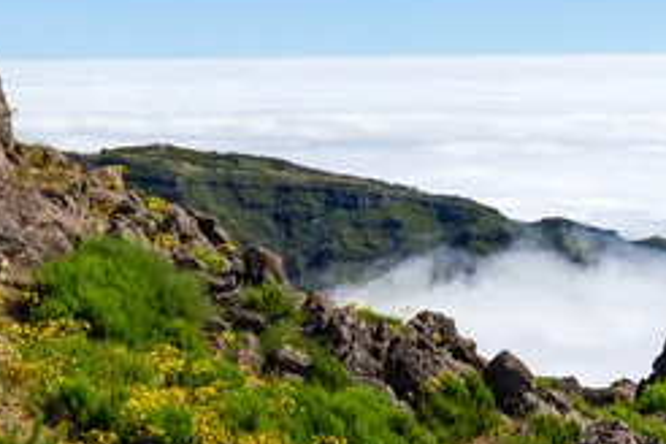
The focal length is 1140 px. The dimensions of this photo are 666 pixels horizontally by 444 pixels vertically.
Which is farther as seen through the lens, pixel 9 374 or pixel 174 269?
pixel 174 269

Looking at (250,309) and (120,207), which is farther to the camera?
(120,207)

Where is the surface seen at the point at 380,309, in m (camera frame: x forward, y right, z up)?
(22.01, 0.93, -1.70)

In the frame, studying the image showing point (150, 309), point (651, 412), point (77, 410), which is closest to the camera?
point (77, 410)

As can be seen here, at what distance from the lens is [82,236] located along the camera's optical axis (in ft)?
66.6

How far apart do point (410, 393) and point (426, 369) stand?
22.9 inches

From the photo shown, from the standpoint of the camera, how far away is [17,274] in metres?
18.7

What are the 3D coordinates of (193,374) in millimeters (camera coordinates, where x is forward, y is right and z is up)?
(16658, -1956, -2185)

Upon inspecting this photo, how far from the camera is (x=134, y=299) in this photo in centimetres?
1841

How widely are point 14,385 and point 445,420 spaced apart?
6.51 m

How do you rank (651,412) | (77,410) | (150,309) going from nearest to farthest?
(77,410)
(150,309)
(651,412)

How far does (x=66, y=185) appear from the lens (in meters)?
23.2

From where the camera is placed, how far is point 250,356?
18.3m

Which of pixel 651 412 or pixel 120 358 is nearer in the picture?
pixel 120 358

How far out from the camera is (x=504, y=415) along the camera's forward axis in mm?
18786

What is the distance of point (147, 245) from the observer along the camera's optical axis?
69.1ft

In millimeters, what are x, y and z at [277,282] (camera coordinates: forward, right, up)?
(21167, -983, -1119)

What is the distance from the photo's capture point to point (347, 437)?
16.0 metres

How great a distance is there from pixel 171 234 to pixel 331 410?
7.56 meters

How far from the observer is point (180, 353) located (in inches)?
681

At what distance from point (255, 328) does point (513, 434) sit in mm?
4658

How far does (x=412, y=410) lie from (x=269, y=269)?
464 cm

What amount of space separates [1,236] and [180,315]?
312cm
